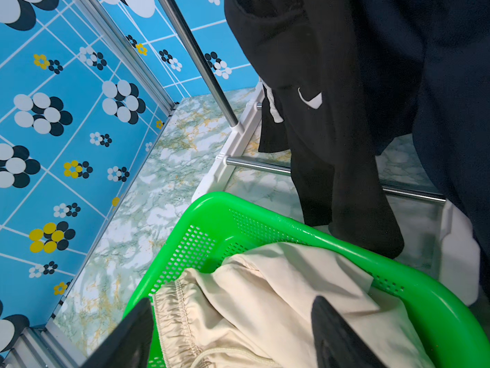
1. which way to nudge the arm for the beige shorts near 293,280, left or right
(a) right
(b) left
a
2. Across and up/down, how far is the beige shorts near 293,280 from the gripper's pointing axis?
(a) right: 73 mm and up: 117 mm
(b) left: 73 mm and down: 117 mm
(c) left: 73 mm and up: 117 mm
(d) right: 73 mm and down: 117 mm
d
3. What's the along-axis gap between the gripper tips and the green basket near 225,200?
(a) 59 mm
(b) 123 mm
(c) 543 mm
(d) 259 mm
d
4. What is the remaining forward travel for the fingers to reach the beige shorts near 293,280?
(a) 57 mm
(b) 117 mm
b
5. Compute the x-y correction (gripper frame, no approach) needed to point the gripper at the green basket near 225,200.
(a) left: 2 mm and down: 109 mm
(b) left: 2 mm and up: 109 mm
a
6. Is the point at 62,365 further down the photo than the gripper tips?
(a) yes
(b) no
a
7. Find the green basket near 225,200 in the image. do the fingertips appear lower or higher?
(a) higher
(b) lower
b
